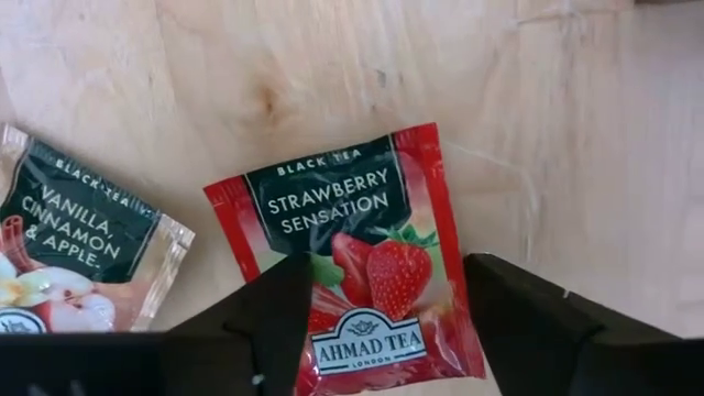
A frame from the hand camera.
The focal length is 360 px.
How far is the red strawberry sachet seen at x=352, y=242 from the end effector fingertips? Approximately 2.3 centimeters
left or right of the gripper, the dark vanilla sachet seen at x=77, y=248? Left
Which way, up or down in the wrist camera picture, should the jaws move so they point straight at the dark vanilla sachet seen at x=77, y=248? Up
